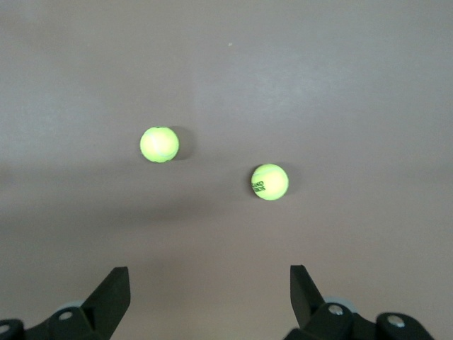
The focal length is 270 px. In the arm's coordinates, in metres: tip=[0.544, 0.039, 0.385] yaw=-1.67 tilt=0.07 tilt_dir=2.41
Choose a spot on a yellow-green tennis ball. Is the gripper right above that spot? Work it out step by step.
Yellow-green tennis ball: pixel (159, 143)
Spot straight below the gripper: (228, 167)
Gap right in the image ≈ -0.117 m
Gap up in the image ≈ 0.055 m
Image right, in the arm's axes = (cos(yaw), sin(yaw)) = (cos(-1.67), sin(-1.67)) = (-0.099, -0.995)
Image up, in the arm's axes = (-sin(yaw), cos(yaw)) = (0.995, -0.099)
Move = gap right × image right + gap up × image up = -0.117 × (-0.099, -0.995) + 0.055 × (0.995, -0.099) = (0.066, 0.111) m
Target = tip + move = (0.544, 0.039) + (0.066, 0.111) = (0.610, 0.150) m
Distance to move = √(0.066² + 0.111²) = 0.129 m
Lined up (within 0.02 m)? 0.129 ≥ 0.02, so no
